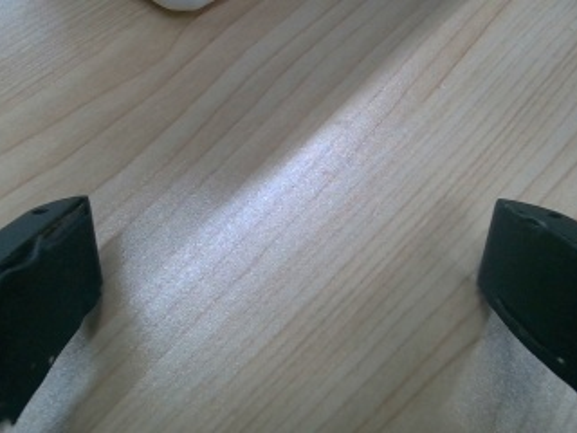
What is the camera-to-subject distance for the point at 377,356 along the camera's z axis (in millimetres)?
94

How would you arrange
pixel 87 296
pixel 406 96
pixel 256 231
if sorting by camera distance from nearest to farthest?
pixel 87 296 → pixel 256 231 → pixel 406 96

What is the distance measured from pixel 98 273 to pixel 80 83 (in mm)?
63

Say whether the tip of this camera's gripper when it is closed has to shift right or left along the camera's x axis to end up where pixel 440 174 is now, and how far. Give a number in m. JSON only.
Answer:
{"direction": "right", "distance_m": 0.041}

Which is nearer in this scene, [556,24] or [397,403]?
[397,403]

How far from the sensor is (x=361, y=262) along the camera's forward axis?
0.102 m

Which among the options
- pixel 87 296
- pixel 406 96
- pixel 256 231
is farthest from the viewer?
pixel 406 96

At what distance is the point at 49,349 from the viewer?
66 mm

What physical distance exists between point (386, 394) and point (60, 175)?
0.101 meters

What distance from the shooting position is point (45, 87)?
11.5cm

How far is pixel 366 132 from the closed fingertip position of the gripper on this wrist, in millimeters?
39

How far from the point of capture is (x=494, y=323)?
99 mm

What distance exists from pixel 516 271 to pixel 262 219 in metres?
0.059

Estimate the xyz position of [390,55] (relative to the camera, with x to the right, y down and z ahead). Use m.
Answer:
(0.033, -0.053, 0.131)

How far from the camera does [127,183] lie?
105 millimetres

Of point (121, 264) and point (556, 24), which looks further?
point (556, 24)

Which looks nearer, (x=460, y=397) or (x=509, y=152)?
(x=460, y=397)

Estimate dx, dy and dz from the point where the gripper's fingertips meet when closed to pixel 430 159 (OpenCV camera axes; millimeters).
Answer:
(38, -24, 2)

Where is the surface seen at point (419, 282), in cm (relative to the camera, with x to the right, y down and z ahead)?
(3.3, 1.7, 10.2)

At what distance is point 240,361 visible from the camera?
0.091 m

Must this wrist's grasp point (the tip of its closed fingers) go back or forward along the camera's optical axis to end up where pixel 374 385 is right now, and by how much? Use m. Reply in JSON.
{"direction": "back", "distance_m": 0.023}

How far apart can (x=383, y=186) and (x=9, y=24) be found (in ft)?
0.430

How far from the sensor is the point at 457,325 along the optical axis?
98mm

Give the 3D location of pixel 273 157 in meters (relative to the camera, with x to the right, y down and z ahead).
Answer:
(-0.005, -0.017, 0.112)

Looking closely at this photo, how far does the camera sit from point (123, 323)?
9.1 centimetres

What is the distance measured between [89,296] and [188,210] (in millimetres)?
33

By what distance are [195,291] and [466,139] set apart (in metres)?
0.090
